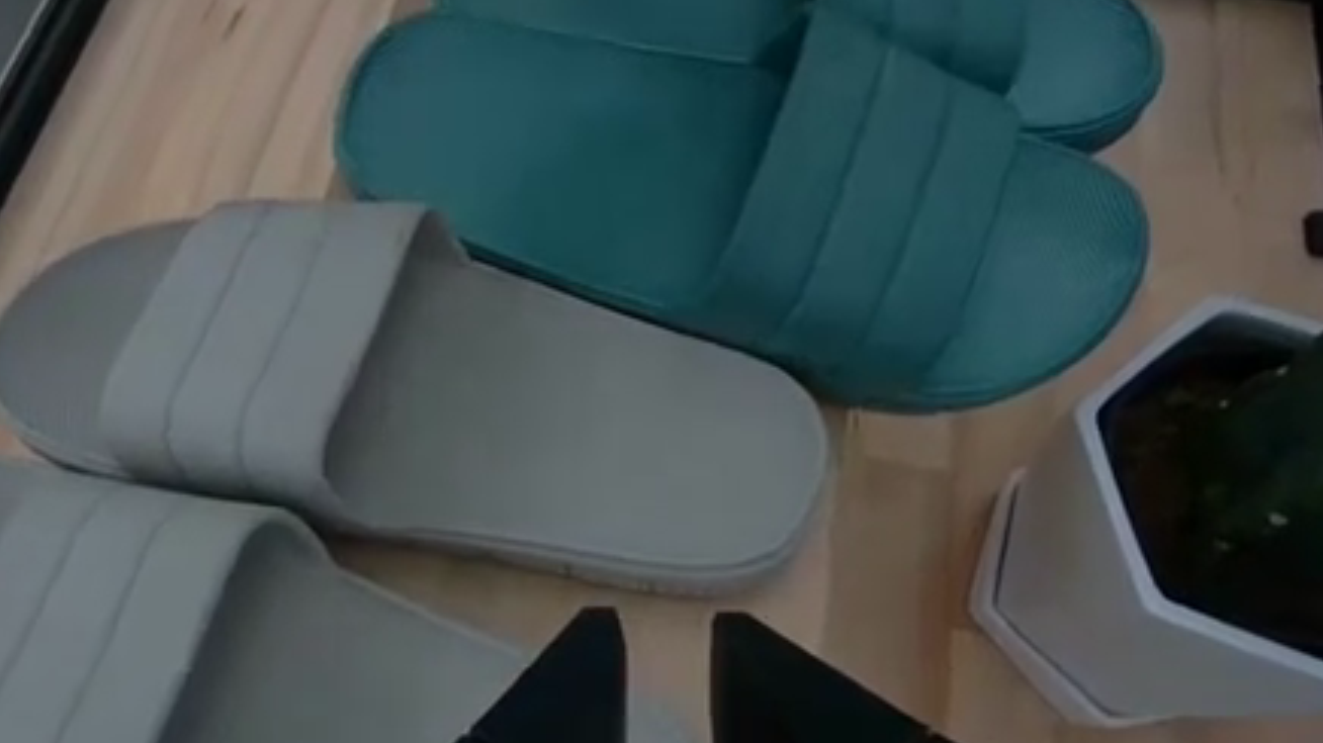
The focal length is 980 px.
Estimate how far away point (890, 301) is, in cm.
29.1
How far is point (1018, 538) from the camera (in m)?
0.41
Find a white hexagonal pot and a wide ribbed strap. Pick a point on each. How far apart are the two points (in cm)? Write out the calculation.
White hexagonal pot: at (1133, 662), depth ≈ 34.8 cm
Wide ribbed strap: at (857, 247), depth ≈ 28.9 cm
Difference in the image plane ≈ 17.6 cm
Depth difference = 34.8 - 28.9 = 5.9 cm
Total distance = sqrt(difference in the image plane^2 + depth difference^2) = sqrt(17.6^2 + 5.9^2) = 18.6 cm
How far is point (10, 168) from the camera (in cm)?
54.4
